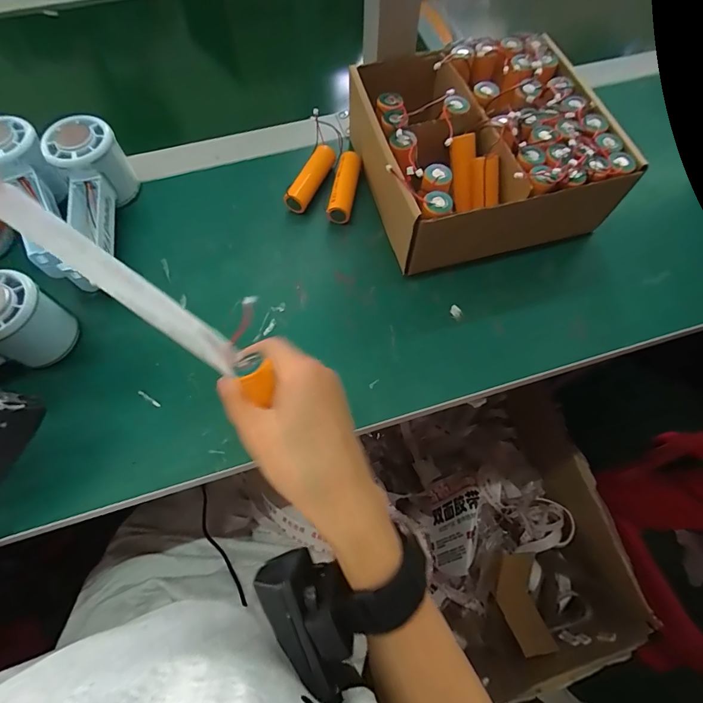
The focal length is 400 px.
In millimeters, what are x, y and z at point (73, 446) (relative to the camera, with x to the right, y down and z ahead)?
(-208, 71, 297)

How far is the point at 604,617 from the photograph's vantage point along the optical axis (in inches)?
25.38

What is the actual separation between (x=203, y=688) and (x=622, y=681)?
1.067m

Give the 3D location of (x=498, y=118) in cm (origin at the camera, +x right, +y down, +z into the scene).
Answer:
(12.2, -19.4, 33.1)

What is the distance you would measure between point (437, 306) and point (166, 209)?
0.281 m

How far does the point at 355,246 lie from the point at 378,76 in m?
0.159

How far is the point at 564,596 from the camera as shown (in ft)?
2.351

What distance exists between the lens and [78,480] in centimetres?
28.8

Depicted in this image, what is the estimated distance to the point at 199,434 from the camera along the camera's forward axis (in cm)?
30.1

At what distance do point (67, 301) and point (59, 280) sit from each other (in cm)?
1.9

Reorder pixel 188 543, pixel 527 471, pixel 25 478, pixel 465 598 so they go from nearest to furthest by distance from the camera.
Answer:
pixel 25 478
pixel 188 543
pixel 465 598
pixel 527 471

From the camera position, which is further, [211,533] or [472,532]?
[472,532]

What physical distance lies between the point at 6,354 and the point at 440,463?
0.750 metres

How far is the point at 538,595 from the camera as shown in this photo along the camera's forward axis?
0.713 meters

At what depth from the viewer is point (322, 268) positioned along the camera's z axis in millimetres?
361

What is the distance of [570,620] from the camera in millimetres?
699

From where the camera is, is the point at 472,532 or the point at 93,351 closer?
the point at 93,351

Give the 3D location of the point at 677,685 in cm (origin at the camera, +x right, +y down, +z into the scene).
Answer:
(65.3, 67.0, 79.6)

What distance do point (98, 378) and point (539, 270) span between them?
38.8cm

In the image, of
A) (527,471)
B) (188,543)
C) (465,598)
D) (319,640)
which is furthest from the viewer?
(527,471)

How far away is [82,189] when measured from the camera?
0.346 meters

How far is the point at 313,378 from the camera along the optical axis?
0.700 feet

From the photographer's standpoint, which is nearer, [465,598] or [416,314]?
[416,314]
